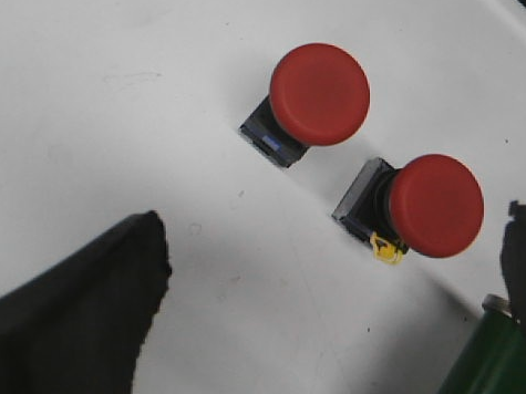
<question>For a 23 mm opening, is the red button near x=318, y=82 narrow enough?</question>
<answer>no</answer>
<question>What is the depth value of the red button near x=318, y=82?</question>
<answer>approx. 200 mm</answer>
